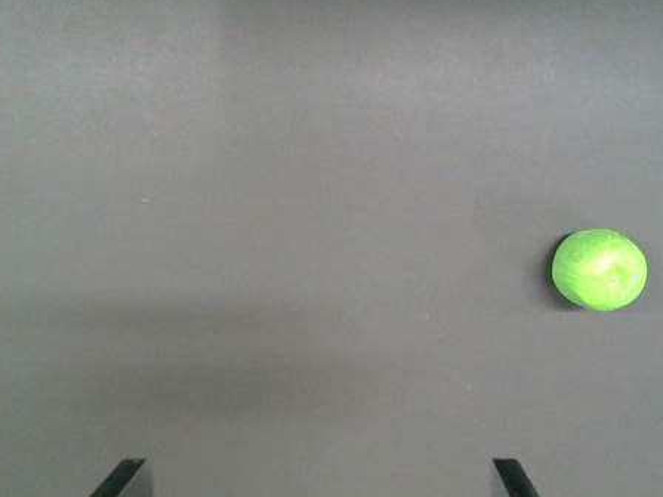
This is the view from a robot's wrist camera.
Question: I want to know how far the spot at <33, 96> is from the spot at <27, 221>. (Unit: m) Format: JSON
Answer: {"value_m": 0.116}

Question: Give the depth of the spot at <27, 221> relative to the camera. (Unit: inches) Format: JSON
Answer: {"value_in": 21.9}

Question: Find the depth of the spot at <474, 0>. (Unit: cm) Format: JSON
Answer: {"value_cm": 50.5}

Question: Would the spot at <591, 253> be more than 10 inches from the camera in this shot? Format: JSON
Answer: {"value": true}

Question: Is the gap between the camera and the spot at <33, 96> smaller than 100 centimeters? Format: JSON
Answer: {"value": true}

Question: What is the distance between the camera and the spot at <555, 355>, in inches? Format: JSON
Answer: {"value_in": 21.8}

